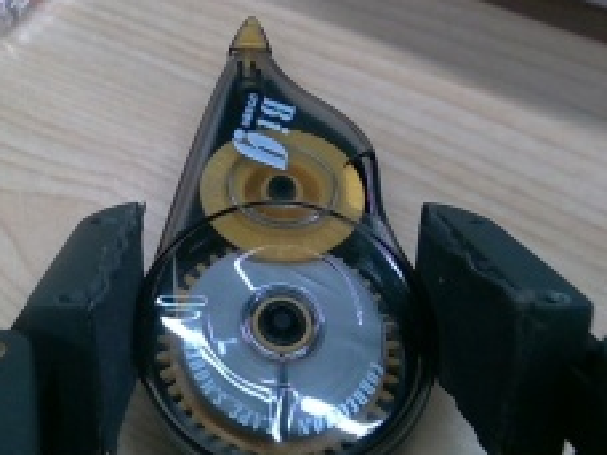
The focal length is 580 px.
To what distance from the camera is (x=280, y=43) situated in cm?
15.1

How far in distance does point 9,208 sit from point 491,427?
0.342 feet

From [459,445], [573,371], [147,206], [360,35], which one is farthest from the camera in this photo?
[360,35]

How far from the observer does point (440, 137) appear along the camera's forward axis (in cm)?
13.8

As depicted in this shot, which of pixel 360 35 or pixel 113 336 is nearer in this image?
pixel 113 336

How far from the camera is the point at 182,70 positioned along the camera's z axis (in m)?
0.145

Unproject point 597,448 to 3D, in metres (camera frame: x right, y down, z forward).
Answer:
(0.032, 0.024, 0.067)

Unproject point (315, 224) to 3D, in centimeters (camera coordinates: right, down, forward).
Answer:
(0.2, 0.0, 8.9)

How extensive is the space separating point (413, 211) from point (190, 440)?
0.070 m

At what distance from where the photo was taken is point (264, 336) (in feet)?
0.269

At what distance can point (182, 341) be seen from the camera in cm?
8.1

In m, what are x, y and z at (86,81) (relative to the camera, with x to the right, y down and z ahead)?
(-0.056, -0.038, 0.142)

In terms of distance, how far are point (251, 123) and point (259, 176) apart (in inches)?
0.45

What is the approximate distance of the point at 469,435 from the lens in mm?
105

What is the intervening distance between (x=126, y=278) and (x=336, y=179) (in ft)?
0.128

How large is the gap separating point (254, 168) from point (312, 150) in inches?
0.43

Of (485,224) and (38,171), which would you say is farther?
(38,171)

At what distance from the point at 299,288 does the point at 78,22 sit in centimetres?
11.2

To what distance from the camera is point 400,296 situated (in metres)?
0.087

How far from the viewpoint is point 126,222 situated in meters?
0.087

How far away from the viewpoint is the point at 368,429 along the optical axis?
80mm

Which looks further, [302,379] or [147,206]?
[147,206]

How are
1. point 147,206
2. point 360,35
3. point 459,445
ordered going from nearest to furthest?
point 459,445 < point 147,206 < point 360,35
